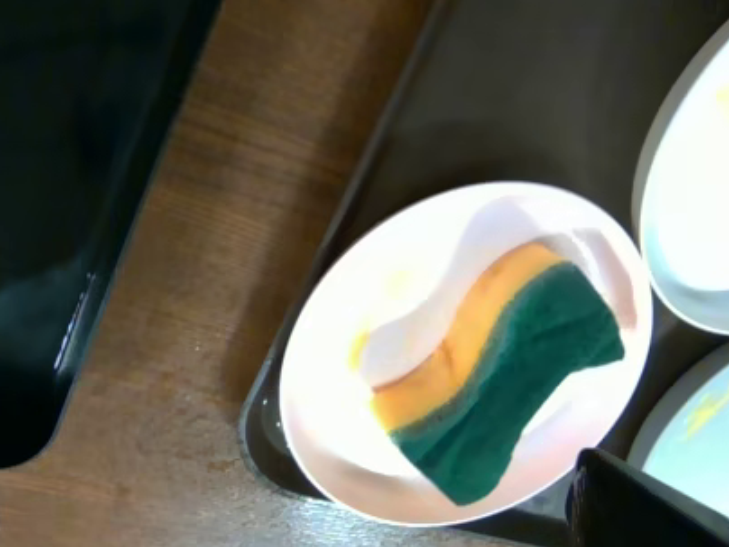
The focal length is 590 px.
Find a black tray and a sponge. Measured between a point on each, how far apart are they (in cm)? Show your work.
Black tray: at (562, 40), depth ≈ 24.8 cm
Sponge: at (533, 331), depth ≈ 25.6 cm
Offset in the image plane ≈ 12.5 cm
Depth offset = 25.6 - 24.8 = 0.8 cm
Total distance = √(offset in the image plane² + depth offset²) = √(12.5² + 0.8²) = 12.5 cm
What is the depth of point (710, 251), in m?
0.297
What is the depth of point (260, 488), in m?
0.310
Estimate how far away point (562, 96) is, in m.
0.257
